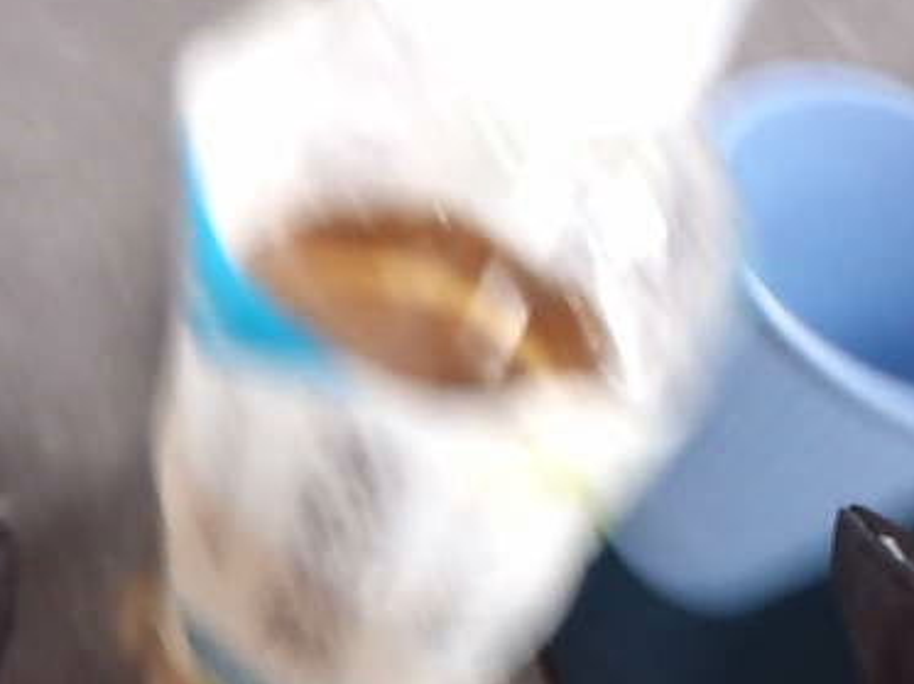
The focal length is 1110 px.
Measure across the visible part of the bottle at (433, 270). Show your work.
True span ≈ 5.7 cm
Edge pixels: (188, 232), (721, 315)
Apparent span = √((721 − 188)² + (315 − 232)²) = 539 px
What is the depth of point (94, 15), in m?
0.372
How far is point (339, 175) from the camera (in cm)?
10.4
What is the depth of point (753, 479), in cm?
22.6
